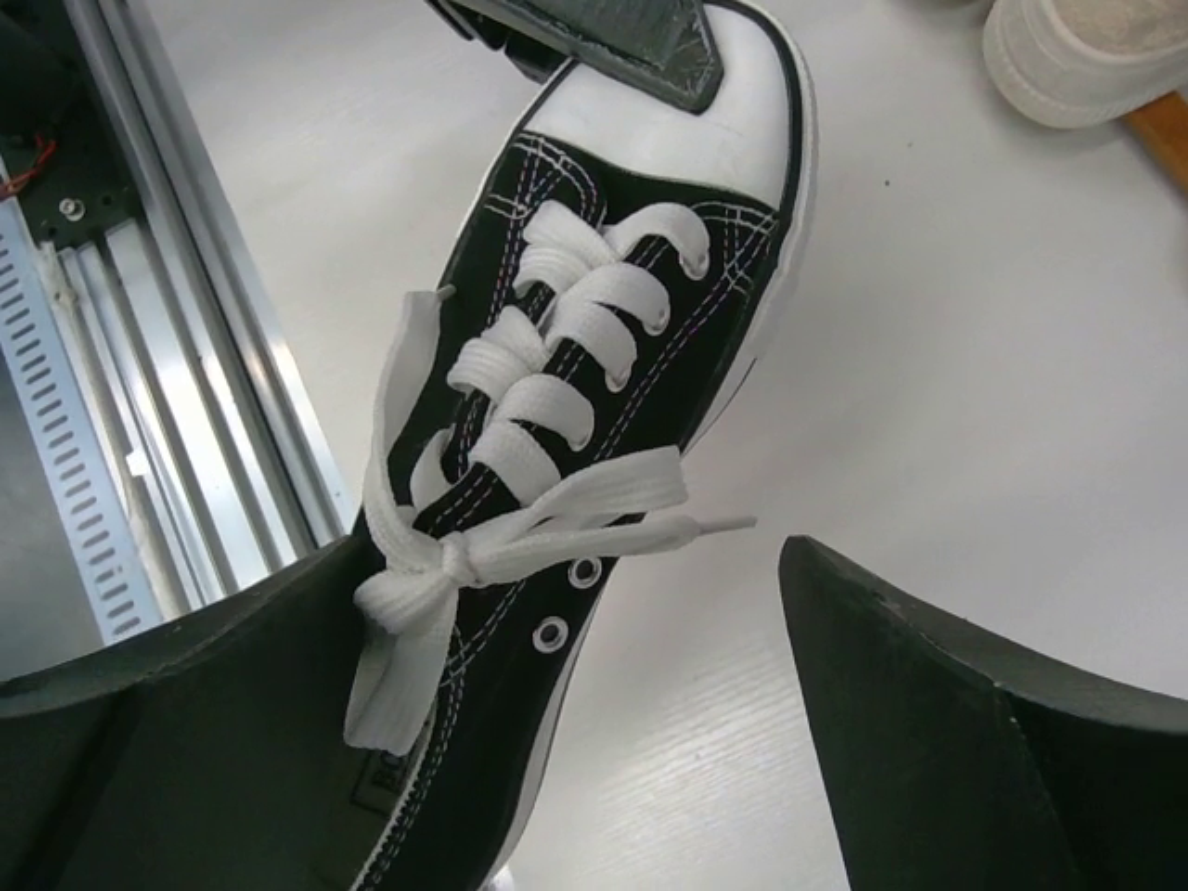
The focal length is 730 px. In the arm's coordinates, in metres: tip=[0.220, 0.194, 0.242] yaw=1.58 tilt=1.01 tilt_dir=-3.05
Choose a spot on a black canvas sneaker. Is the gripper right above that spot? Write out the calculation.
Black canvas sneaker: at (613, 296)
Going straight down, the gripper lands at: (575, 550)
Offset right in the image ≈ 0.007 m
Offset up in the image ≈ 0.054 m
Image right, in the arm's axes = (cos(yaw), sin(yaw)) = (cos(1.58), sin(1.58)) = (-0.009, 1.000)
Image up, in the arm's axes = (-sin(yaw), cos(yaw)) = (-1.000, -0.009)
Move = offset right × image right + offset up × image up = 0.007 × (-0.009, 1.000) + 0.054 × (-1.000, -0.009) = (-0.054, 0.007) m
New position = tip + move = (0.220, 0.194) + (-0.054, 0.007) = (0.166, 0.201) m
Distance to move = √((-0.054)² + 0.007²) = 0.054 m
Lined up (within 0.02 m)? 0.054 ≥ 0.02, so no
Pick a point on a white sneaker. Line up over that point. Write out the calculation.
White sneaker: at (1073, 64)
Going straight down, the gripper lands at: (575, 550)
Offset right in the image ≈ 0.191 m
Offset up in the image ≈ 0.206 m
Image right, in the arm's axes = (cos(yaw), sin(yaw)) = (cos(1.58), sin(1.58)) = (-0.009, 1.000)
Image up, in the arm's axes = (-sin(yaw), cos(yaw)) = (-1.000, -0.009)
Move = offset right × image right + offset up × image up = 0.191 × (-0.009, 1.000) + 0.206 × (-1.000, -0.009) = (-0.208, 0.189) m
New position = tip + move = (0.220, 0.194) + (-0.208, 0.189) = (0.012, 0.383) m
Distance to move = √((-0.208)² + 0.189²) = 0.281 m
Lined up already (within 0.02 m)? 0.281 ≥ 0.02, so no
